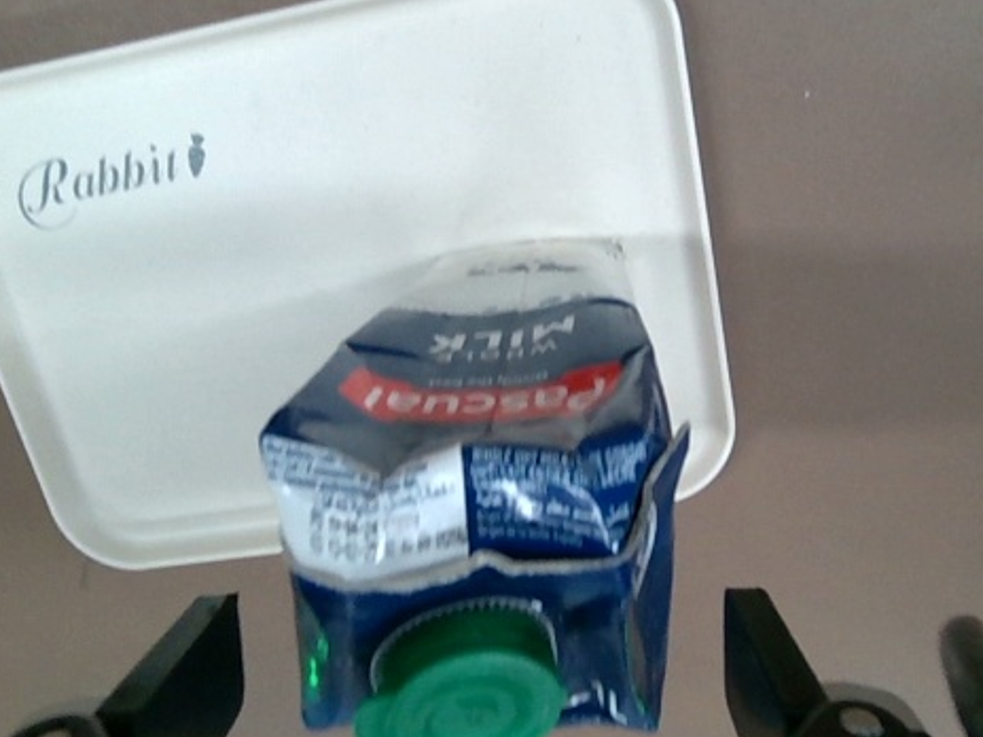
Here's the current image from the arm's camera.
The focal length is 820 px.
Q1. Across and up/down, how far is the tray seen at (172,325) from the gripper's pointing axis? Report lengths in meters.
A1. Left: 0.141 meters; up: 0.031 meters

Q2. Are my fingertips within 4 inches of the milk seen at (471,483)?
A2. Yes

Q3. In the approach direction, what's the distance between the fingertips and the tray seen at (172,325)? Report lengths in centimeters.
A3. Roughly 18.7 centimeters

